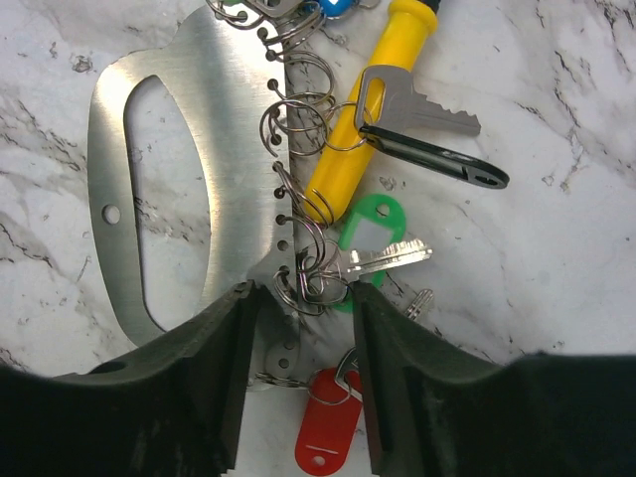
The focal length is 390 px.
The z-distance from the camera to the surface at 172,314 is 6.4 inches.
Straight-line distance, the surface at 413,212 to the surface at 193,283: 3.7 inches.
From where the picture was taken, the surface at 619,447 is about 1.1 inches away.
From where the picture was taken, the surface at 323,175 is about 5.6 inches away.
